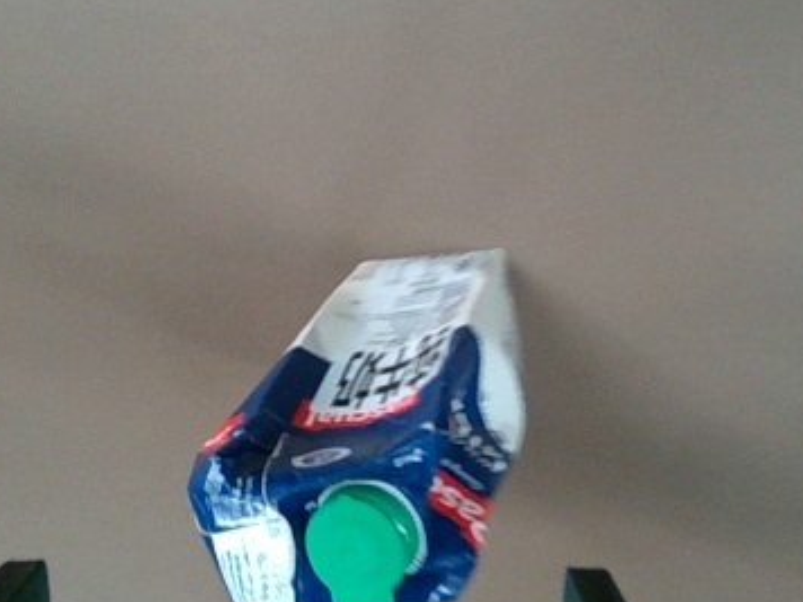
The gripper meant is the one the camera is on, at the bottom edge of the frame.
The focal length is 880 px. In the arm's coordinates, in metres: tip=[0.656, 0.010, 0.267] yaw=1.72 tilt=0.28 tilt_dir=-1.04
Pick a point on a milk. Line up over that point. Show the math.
Milk: pixel (382, 427)
Spot straight below the gripper: (435, 374)
Gap right in the image ≈ -0.013 m
Gap up in the image ≈ -0.010 m
Image right, in the arm's axes = (cos(yaw), sin(yaw)) = (cos(1.72), sin(1.72)) = (-0.149, 0.989)
Image up, in the arm's axes = (-sin(yaw), cos(yaw)) = (-0.989, -0.149)
Move = gap right * image right + gap up * image up = -0.013 * (-0.149, 0.989) + (-0.010) * (-0.989, -0.149) = (0.012, -0.011) m
Goal = tip + move = (0.656, 0.010) + (0.012, -0.011) = (0.668, -0.001) m
Distance to move = sqrt(0.012^2 + (-0.011)^2) = 0.016 m
Lined up before moving (within 0.02 m)? 0.016 < 0.02, so yes
